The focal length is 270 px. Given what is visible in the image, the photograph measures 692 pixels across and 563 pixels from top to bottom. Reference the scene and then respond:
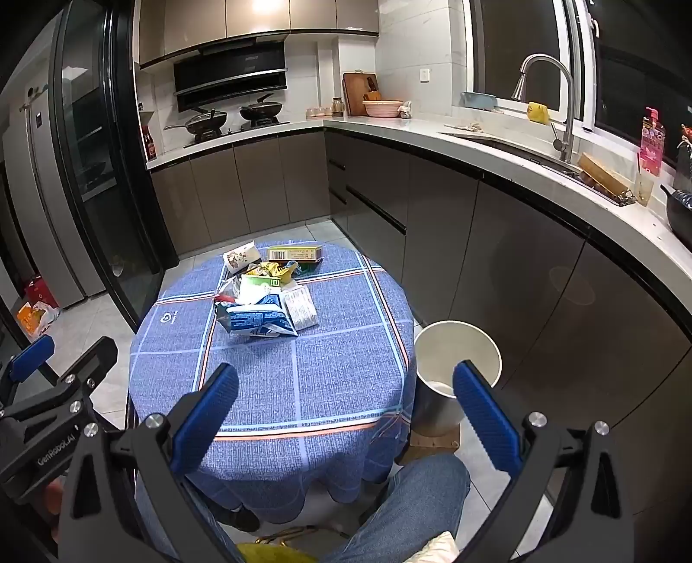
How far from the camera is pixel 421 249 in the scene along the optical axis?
1002 mm

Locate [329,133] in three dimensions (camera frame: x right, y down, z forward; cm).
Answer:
(-11.9, -101.3, 154.8)

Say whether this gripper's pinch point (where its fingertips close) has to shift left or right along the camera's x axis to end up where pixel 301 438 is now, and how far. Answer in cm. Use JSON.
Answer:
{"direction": "left", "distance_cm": 5.9}

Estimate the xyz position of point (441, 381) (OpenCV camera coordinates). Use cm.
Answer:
(24.7, 24.9, 64.4)

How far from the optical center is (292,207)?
1.885 meters

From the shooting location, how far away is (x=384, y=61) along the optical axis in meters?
1.510

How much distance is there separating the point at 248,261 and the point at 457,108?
138.1 cm

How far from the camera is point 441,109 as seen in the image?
125.8cm

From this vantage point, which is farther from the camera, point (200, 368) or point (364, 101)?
point (364, 101)

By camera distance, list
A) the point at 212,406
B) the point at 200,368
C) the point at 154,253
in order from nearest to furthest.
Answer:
1. the point at 212,406
2. the point at 200,368
3. the point at 154,253

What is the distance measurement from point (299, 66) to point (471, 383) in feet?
8.119

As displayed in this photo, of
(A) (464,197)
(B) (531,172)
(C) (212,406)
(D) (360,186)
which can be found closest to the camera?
(C) (212,406)

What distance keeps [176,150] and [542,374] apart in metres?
2.170

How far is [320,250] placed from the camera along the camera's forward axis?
0.563 metres

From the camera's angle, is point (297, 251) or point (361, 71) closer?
point (297, 251)

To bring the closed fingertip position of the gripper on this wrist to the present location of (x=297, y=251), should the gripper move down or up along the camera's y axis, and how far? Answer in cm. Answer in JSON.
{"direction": "up", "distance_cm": 10.9}

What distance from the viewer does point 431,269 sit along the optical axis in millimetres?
972

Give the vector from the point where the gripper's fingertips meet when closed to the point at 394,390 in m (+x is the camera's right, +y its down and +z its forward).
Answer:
(0.064, 0.107, 0.219)

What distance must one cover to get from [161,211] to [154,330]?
4.995ft

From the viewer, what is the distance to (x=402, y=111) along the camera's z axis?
1.493 meters

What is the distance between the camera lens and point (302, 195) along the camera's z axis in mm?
1860

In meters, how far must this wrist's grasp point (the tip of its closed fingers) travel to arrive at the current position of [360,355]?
0.274

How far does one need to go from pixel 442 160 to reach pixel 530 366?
662mm

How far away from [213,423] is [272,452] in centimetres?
25.2

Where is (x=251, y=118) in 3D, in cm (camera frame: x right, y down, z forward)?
(-71.8, -125.3, 160.2)

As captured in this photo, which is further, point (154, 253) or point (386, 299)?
point (154, 253)

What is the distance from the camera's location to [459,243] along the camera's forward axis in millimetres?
773
